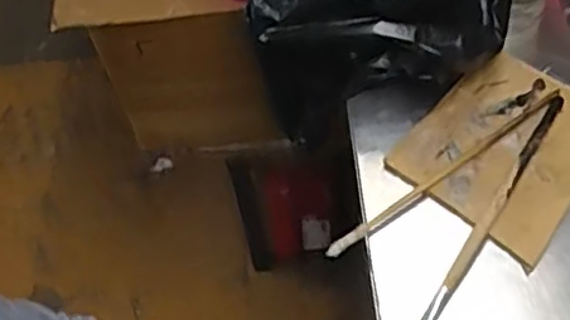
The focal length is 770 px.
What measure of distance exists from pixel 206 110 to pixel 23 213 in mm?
867

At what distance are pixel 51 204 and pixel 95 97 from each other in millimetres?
266

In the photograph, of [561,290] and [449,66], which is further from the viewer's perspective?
[449,66]

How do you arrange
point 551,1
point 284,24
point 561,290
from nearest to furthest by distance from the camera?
point 561,290 < point 284,24 < point 551,1

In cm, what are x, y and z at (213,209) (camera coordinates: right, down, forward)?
(-14.2, 9.8, 159.8)

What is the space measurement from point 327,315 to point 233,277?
0.207 meters

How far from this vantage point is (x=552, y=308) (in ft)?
2.025

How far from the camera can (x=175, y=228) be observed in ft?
5.434

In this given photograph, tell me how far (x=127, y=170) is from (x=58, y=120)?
0.246 m

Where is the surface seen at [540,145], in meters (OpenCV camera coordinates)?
(0.231, -0.013, 0.683)

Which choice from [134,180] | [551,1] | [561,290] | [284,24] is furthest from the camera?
[134,180]

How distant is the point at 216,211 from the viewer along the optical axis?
1.598 m

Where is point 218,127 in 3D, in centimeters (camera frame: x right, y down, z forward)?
(-9.8, -5.0, 116.7)

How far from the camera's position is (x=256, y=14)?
0.685 m

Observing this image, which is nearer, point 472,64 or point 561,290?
point 561,290

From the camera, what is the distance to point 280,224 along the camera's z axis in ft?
4.570

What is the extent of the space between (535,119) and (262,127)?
0.534 metres

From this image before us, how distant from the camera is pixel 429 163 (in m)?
0.681

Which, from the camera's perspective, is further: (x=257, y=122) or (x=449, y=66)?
(x=257, y=122)

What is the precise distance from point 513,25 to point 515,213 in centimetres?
20.4

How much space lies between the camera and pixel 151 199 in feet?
5.522

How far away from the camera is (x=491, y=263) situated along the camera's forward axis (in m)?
0.632

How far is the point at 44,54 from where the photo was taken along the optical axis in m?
1.951
